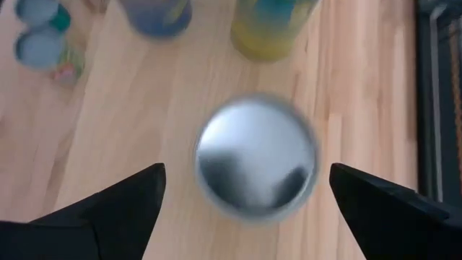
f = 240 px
<question>fingertips to the small can located at (47, 53), forward component along the tool axis only, in m?</question>
<answer>About 0.245 metres</answer>
<question>how far left right up down to get on the small can located at (47, 53)
Measure in m.</question>
<answer>Left 0.265 metres, up 0.044 metres</answer>
